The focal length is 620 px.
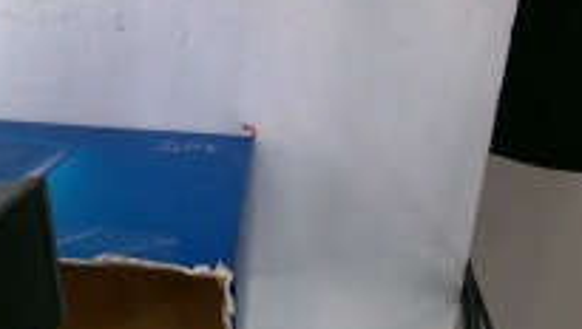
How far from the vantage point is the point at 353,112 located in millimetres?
363

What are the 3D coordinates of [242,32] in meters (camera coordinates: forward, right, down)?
(0.348, -0.027, -0.073)

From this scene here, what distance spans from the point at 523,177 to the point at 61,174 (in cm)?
90.8

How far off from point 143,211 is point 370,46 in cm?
16.7

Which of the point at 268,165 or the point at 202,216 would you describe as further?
the point at 268,165

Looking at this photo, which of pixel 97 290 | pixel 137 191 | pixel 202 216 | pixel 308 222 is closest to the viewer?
pixel 202 216

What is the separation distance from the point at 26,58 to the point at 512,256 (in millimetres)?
945

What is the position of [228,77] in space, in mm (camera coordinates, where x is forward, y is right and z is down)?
(356, -36, -49)

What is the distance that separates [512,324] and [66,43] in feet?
3.359

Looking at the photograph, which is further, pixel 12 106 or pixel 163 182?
pixel 12 106

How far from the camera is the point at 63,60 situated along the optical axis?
0.351 m

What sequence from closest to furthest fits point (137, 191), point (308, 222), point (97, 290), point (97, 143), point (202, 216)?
point (202, 216)
point (137, 191)
point (97, 143)
point (97, 290)
point (308, 222)

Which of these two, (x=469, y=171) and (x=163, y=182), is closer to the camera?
(x=163, y=182)

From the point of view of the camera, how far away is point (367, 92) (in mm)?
360

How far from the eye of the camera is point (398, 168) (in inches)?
14.76

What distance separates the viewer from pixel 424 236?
15.36 inches

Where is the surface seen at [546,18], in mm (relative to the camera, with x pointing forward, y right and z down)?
(427, 176, -101)

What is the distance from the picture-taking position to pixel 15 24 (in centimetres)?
34.4

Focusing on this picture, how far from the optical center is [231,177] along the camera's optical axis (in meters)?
0.300

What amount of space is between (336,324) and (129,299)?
142 millimetres

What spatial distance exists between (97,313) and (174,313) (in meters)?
0.043

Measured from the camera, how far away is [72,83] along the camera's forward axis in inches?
13.99

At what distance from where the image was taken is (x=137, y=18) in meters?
0.345
